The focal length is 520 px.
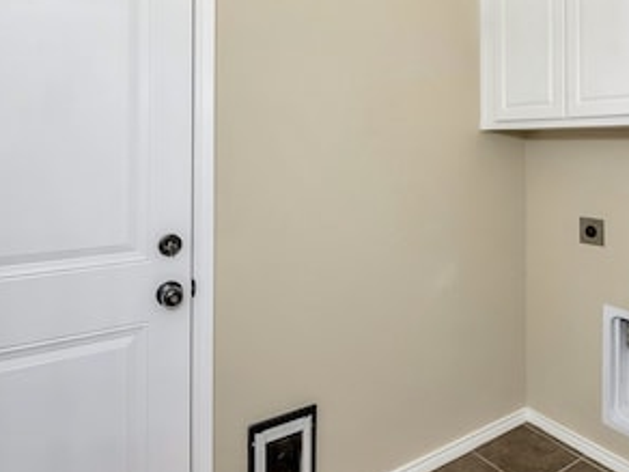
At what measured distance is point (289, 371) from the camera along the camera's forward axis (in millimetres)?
1905

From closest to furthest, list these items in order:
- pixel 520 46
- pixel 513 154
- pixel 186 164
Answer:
pixel 186 164 < pixel 520 46 < pixel 513 154

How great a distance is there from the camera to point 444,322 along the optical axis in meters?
2.22

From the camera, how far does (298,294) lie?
1880 millimetres

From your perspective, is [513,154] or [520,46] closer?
[520,46]

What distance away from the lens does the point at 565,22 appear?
171 cm

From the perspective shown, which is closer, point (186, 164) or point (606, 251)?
point (186, 164)

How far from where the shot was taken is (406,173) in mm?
2029

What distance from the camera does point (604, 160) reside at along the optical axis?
195 cm

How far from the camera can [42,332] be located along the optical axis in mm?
1560

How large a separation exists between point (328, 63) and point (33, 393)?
50.3 inches

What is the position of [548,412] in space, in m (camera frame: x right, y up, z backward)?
(1.10, -0.81, -2.38)

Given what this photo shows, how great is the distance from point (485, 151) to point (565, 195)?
398 millimetres

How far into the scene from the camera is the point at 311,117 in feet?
5.91

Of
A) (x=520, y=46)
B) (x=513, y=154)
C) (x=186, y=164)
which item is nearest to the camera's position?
(x=186, y=164)

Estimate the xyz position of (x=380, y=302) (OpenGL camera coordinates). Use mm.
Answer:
(277, -245, -2056)

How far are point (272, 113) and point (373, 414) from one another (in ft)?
3.96

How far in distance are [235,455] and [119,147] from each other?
103 cm

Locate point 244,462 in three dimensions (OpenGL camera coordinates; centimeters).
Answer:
(-19, -71, -186)

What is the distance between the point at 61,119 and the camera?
4.85ft

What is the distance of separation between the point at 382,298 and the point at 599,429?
3.59ft

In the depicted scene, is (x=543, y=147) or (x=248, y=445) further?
(x=543, y=147)

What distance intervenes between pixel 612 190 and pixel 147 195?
170 cm
